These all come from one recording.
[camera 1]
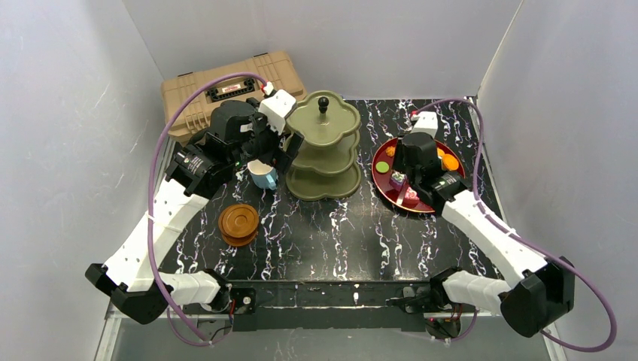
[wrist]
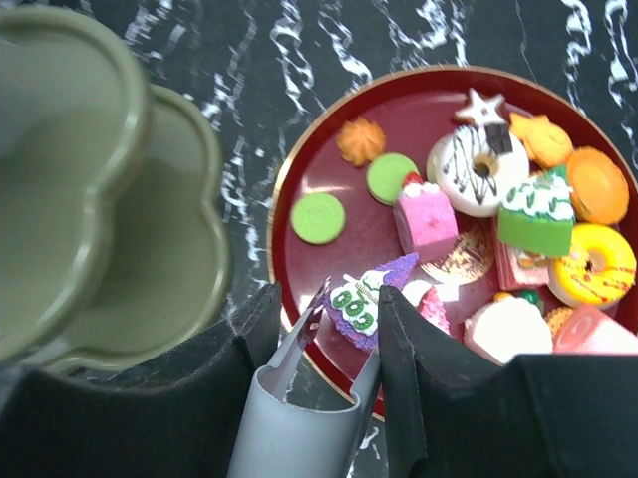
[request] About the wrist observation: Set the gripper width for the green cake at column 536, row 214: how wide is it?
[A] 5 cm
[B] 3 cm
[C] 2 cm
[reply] [A] 5 cm
